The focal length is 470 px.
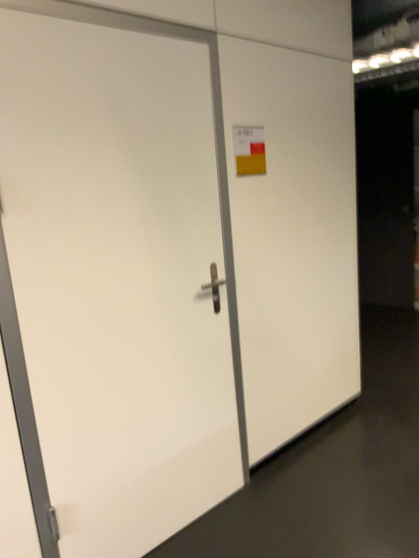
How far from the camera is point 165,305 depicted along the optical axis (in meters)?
1.91

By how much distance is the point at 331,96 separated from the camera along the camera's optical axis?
2.60 m

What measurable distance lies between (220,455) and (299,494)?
411 millimetres

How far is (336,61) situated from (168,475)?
7.51 ft

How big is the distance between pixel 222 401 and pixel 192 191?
97 cm

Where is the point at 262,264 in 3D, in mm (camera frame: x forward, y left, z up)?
(2307, -252, 67)

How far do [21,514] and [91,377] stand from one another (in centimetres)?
49

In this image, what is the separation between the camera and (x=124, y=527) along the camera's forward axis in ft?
6.08

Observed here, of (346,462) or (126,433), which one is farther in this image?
(346,462)

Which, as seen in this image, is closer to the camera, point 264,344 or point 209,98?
point 209,98

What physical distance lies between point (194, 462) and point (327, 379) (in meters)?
1.09

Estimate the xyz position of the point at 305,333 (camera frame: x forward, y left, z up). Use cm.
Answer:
(262, -53, -31)

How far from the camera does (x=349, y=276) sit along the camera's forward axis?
9.48 feet

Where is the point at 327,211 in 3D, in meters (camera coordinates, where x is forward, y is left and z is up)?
(2.68, -0.66, 0.37)

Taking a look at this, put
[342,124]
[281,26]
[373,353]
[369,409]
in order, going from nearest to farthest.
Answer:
[281,26]
[342,124]
[369,409]
[373,353]

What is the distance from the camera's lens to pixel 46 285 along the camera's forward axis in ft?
5.10

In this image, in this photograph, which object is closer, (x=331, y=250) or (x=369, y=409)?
(x=331, y=250)

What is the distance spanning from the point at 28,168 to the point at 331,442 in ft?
6.92

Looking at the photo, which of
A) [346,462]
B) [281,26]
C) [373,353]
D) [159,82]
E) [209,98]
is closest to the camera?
[159,82]

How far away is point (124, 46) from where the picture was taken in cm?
168

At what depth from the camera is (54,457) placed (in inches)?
64.1

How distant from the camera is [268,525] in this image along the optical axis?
203 centimetres

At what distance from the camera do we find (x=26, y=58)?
145 centimetres
